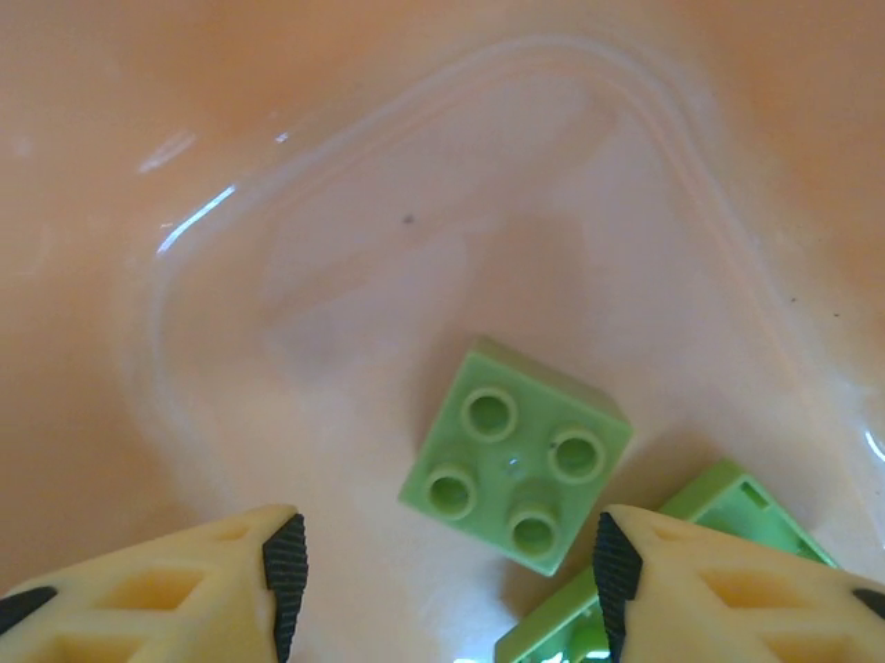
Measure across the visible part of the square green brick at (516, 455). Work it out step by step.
Real size ≈ 3.1 cm
Edge pixels: (439, 415), (596, 496)
Apparent size = √((596 - 439)² + (496 - 415)²) = 177 px
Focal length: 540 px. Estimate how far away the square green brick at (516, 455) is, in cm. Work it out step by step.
Depth = focal length · real size / apparent size = 540 · 3.1 / 177 = 9.5 cm
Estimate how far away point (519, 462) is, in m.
0.09
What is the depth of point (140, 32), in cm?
11.1
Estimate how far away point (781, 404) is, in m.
0.10
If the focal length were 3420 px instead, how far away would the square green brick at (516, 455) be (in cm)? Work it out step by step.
Depth = focal length · real size / apparent size = 3420 · 3.1 / 177 = 59.9 cm
